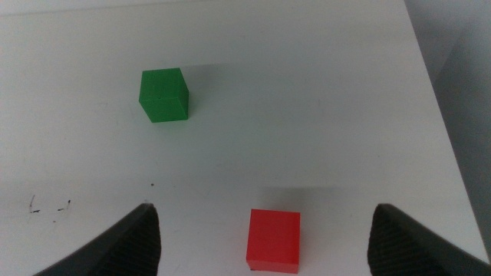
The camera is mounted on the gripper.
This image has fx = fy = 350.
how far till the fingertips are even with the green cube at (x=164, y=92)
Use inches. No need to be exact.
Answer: ~13 inches
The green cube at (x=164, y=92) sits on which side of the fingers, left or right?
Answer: left
